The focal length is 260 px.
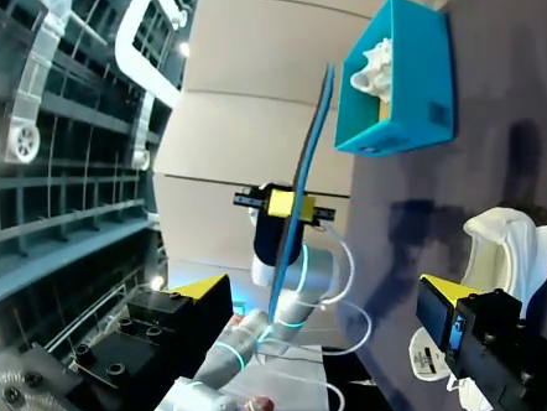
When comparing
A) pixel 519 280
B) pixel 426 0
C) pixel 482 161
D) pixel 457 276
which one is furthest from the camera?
pixel 426 0

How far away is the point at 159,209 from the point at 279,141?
40.23 inches

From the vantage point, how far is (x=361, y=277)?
783 millimetres

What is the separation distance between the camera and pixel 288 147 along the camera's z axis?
1.787 meters

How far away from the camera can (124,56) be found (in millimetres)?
3910

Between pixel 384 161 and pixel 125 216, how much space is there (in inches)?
279.26

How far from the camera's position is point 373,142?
1.787 ft

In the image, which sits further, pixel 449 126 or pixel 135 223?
pixel 135 223

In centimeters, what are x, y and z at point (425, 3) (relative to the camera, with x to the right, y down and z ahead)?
(116.9, -168.8, 139.5)

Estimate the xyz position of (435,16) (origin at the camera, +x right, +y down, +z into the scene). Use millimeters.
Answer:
(321, -401, 362)

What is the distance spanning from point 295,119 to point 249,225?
84.6 cm

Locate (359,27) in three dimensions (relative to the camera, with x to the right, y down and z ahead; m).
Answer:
(0.605, -1.372, 1.592)

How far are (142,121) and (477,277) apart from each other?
671.3 cm

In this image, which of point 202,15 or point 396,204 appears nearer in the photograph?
point 396,204

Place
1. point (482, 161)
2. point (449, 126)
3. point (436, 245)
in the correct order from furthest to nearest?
point (436, 245)
point (449, 126)
point (482, 161)

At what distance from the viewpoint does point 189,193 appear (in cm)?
173.6

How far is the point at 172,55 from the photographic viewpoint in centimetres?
561.5

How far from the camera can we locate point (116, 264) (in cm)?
570.0

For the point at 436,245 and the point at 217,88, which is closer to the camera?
the point at 436,245

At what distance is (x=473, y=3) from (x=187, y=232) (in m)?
2.029

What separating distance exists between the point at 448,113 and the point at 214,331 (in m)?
0.491

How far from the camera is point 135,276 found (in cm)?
654.5

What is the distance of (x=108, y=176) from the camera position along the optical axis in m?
5.272
